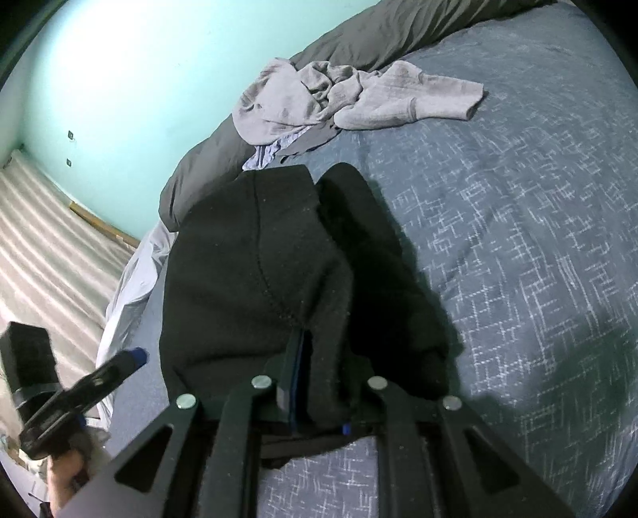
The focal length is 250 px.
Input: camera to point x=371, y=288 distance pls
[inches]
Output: 5.2 inches
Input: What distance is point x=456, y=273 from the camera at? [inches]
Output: 4.9 inches
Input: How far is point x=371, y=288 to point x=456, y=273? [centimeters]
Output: 5.2 centimeters
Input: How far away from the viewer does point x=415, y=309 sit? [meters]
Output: 0.116 meters
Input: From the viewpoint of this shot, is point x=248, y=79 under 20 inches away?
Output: nope
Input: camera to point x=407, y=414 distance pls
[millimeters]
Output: 61 millimeters
